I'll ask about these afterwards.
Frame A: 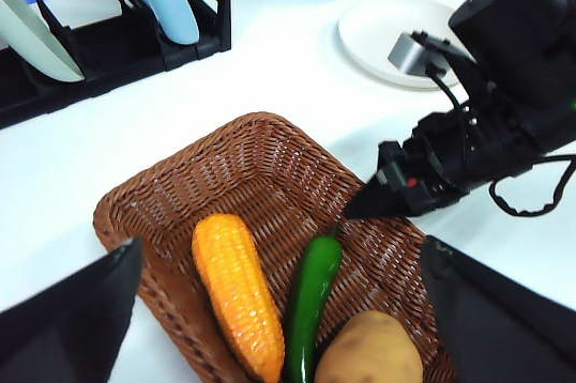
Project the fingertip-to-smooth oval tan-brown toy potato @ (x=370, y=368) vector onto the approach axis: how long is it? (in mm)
123

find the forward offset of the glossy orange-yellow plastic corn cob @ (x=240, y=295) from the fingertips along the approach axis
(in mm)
176

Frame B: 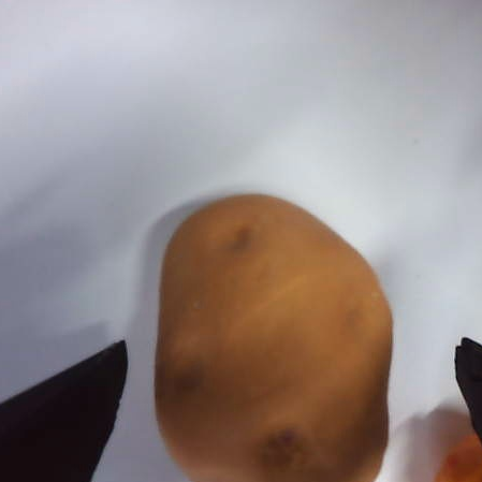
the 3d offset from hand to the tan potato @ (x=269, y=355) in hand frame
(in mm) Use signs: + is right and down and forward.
(-5, -10, -16)

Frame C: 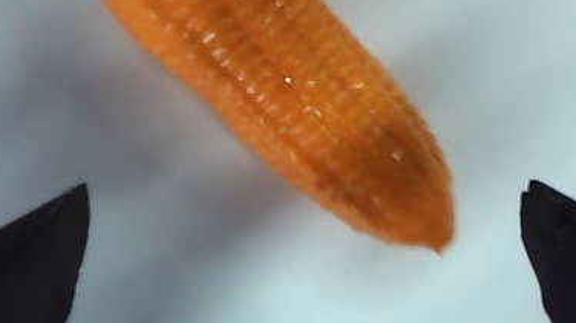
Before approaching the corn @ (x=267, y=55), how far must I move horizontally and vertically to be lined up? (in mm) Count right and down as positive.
(-11, -10)

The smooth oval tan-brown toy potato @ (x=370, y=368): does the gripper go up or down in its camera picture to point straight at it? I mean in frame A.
down

